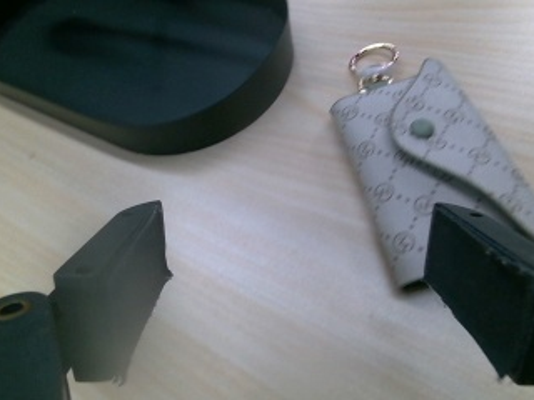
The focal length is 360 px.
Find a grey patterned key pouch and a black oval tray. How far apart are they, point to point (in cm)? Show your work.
Grey patterned key pouch: pixel (426, 175), depth ≈ 15.8 cm
Black oval tray: pixel (161, 125), depth ≈ 19.7 cm
Offset across the image ≈ 13.0 cm
Depth offset = 19.7 - 15.8 = 3.9 cm
Straight-line distance = sqrt(offset across the image^2 + depth offset^2) = sqrt(13.0^2 + 3.9^2) = 13.6 cm
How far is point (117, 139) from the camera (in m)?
0.221
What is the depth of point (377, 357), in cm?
14.9
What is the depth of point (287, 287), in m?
0.170
